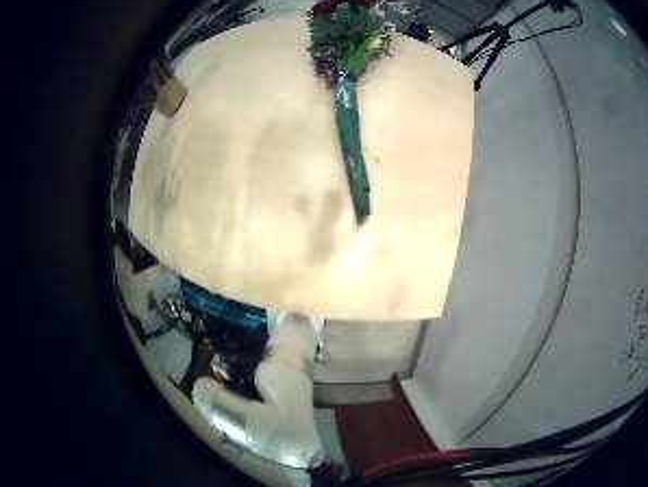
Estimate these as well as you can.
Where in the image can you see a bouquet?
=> (349,77)
